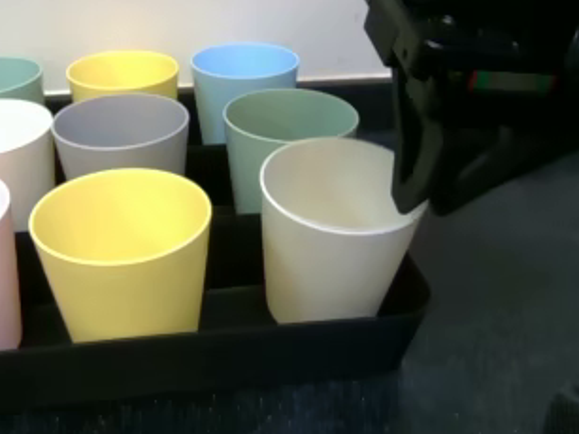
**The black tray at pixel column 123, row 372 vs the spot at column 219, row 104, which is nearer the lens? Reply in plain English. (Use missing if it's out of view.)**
Out of the black tray at pixel column 123, row 372 and the spot at column 219, row 104, closest to the camera is the black tray at pixel column 123, row 372.

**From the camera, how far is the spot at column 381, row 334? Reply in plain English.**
The spot at column 381, row 334 lies at roughly 277 mm from the camera.

